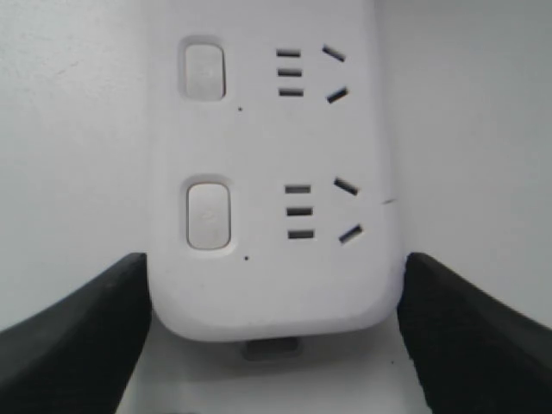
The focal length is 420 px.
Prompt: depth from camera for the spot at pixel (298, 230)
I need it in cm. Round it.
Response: Depth: 11 cm.

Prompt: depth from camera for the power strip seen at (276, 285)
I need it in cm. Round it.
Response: Depth: 11 cm.

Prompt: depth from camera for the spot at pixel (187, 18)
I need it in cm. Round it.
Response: Depth: 13 cm.

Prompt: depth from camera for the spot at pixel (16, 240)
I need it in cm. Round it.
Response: Depth: 13 cm.

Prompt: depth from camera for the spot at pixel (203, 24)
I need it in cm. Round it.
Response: Depth: 13 cm.

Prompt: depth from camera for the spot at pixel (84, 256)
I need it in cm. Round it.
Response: Depth: 13 cm.

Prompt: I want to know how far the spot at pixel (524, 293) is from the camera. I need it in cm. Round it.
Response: Around 15 cm.

